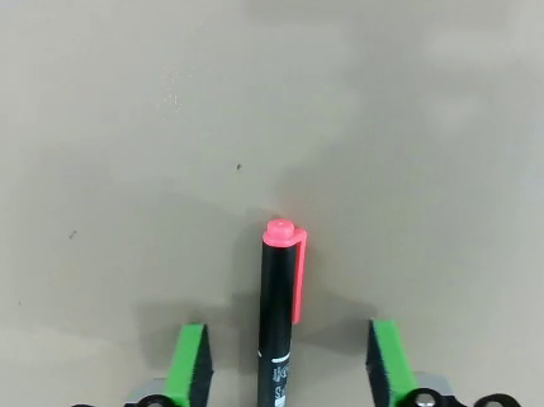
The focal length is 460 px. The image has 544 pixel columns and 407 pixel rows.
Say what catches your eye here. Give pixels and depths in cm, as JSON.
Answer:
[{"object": "black pen", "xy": [279, 359], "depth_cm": 15.0}]

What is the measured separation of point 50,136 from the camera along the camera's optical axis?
132 millimetres

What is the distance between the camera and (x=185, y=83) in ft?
0.419

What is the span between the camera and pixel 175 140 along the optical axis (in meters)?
0.133

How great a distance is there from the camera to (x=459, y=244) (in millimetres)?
147

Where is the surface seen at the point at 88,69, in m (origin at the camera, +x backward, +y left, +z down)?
(-0.125, 0.054, -0.040)

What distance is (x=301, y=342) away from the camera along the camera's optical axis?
0.522 ft

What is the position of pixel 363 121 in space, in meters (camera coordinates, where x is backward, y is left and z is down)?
(-0.132, -0.027, -0.024)

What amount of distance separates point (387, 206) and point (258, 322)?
0.195 feet

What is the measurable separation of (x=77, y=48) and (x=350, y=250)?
0.346 feet

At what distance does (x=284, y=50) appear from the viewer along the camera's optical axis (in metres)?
0.125

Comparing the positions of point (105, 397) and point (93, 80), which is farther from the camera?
point (105, 397)

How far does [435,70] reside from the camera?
4.98 inches

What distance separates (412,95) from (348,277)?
62 mm

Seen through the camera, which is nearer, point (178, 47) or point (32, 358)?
point (178, 47)

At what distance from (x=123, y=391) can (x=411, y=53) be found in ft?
0.527

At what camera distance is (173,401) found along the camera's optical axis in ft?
0.345

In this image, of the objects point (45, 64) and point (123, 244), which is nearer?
point (45, 64)
